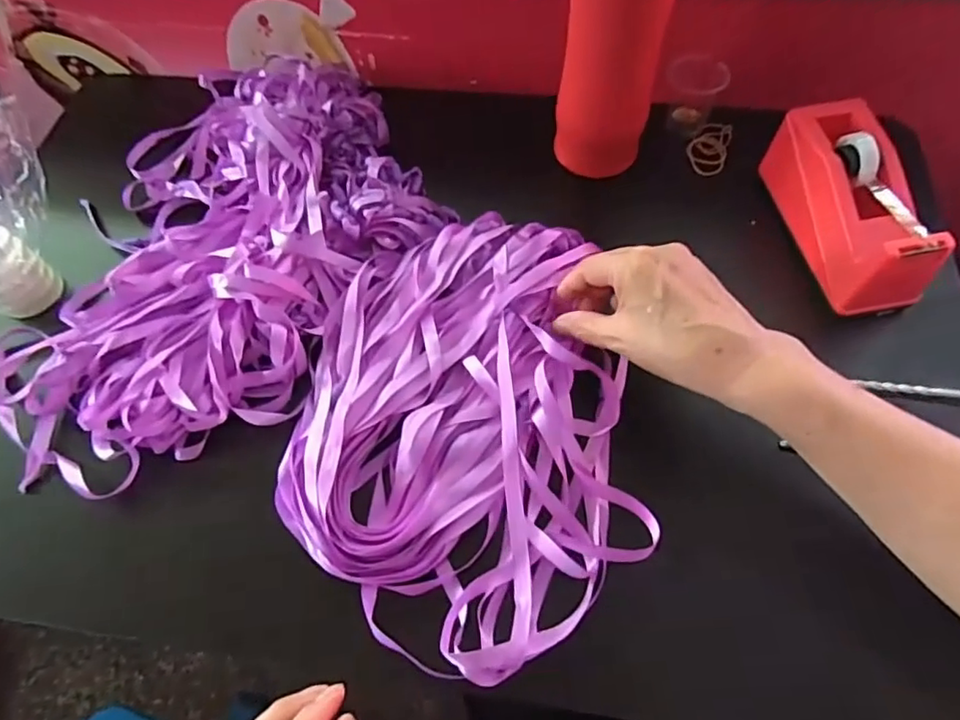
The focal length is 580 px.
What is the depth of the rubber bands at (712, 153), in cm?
51.4
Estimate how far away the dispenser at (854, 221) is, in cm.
41.9
